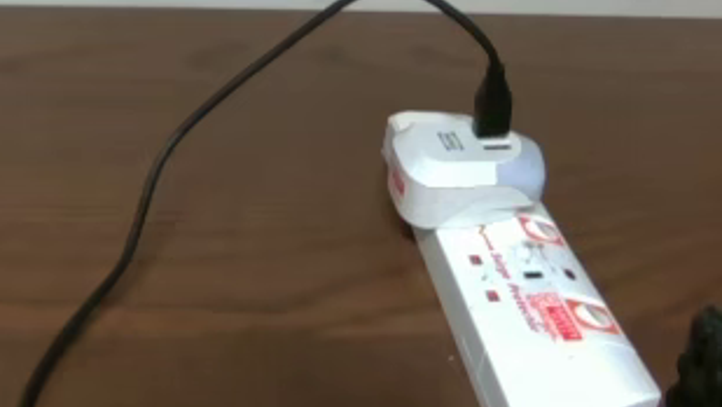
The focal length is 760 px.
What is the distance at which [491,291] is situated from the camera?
327mm

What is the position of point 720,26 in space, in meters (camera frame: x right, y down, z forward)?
(0.307, -0.153, 0.670)

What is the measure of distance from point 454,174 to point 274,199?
0.338ft

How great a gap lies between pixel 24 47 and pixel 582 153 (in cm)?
38.0

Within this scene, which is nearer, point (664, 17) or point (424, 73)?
point (424, 73)

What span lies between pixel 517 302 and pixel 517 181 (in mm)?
61

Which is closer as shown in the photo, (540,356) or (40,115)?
(540,356)

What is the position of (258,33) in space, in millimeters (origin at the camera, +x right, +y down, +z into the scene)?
(-78, -129, 563)

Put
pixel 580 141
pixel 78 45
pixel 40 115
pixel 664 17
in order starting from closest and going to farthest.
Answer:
pixel 40 115
pixel 580 141
pixel 78 45
pixel 664 17

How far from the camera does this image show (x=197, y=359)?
312 mm

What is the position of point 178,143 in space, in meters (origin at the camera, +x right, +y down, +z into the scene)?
(-0.106, -0.035, 0.432)

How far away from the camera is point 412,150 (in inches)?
13.89

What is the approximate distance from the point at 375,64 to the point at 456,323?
0.256m

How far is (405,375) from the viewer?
32.0 cm

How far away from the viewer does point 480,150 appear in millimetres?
353

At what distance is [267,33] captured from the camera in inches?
22.22

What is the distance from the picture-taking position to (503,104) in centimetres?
35.3

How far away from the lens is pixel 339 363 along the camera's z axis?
0.320 meters

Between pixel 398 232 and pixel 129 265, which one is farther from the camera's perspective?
pixel 398 232

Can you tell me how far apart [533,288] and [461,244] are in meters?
0.036

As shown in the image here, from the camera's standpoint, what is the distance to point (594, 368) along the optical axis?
0.300 m

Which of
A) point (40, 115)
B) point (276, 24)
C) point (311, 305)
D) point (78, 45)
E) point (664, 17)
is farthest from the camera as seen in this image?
point (664, 17)

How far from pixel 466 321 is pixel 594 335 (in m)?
0.049
